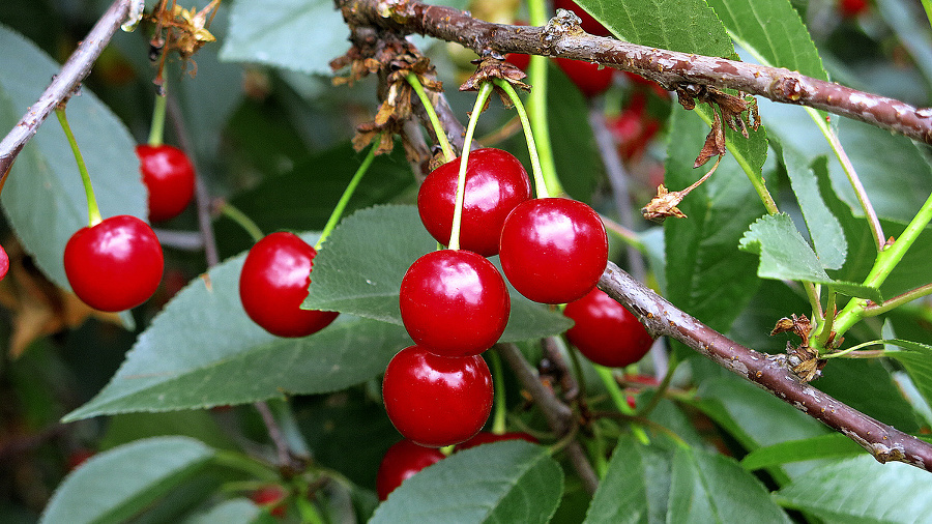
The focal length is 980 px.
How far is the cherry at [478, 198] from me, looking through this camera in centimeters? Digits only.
16.5
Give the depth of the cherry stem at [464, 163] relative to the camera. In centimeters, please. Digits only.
15.8
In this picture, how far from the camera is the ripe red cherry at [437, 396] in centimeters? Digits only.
17.3
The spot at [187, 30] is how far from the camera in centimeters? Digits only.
20.6
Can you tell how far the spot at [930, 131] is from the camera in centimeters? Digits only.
13.1
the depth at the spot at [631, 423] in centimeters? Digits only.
24.6
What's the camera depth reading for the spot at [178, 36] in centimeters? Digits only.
20.9
